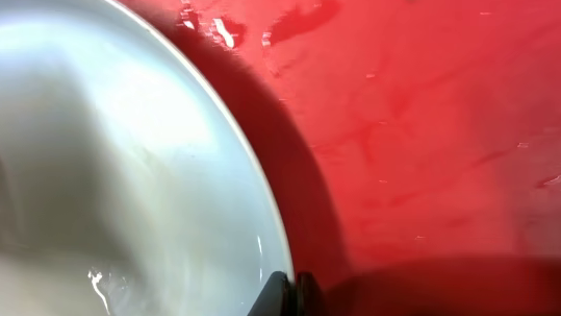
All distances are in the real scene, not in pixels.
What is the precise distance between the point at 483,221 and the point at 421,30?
5.5cm

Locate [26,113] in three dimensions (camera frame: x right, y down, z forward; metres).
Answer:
(-0.084, -0.015, 0.114)

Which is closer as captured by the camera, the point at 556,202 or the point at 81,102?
the point at 556,202

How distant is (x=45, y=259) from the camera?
0.411ft

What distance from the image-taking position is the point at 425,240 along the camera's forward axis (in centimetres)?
9.6

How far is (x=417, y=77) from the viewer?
89 millimetres

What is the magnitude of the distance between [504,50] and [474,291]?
0.067 metres

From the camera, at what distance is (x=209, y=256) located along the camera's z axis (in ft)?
0.346

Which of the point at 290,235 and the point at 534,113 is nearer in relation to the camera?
the point at 534,113

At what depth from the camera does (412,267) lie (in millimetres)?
99

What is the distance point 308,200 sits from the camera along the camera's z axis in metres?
0.103

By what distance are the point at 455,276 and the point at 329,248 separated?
0.123 feet

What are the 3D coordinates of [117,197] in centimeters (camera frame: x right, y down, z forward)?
(-5.3, 1.3, 11.0)

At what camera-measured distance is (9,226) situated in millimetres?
127

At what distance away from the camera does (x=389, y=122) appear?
0.093m

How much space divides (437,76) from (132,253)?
0.355 feet

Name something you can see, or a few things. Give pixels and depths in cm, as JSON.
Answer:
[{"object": "red tray floor", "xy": [462, 132], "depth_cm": 8.9}]
